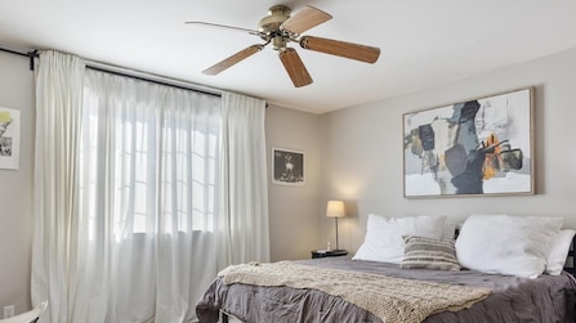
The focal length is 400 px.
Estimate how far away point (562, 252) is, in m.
3.061
